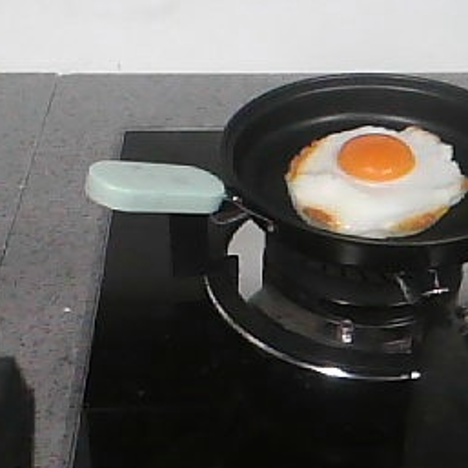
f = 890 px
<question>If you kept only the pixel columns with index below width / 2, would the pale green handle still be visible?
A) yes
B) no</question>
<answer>A</answer>
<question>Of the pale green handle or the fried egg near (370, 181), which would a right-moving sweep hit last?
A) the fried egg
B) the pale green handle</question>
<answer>A</answer>
